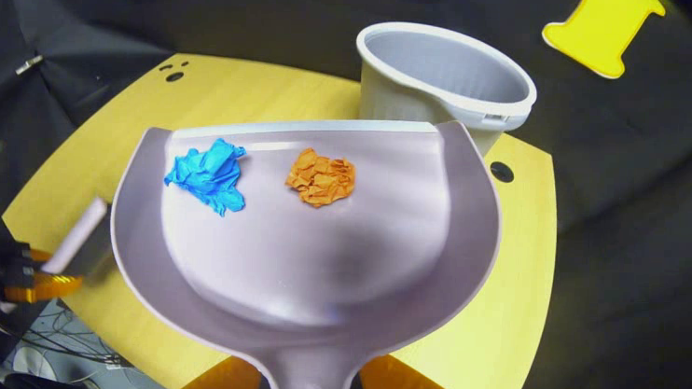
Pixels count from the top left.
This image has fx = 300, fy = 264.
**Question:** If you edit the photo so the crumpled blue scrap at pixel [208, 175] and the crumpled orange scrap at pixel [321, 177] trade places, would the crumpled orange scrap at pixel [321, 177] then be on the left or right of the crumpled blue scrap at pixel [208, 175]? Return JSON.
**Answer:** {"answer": "left"}

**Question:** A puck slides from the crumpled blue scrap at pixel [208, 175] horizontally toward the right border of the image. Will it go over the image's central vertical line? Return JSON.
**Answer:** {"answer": "yes"}

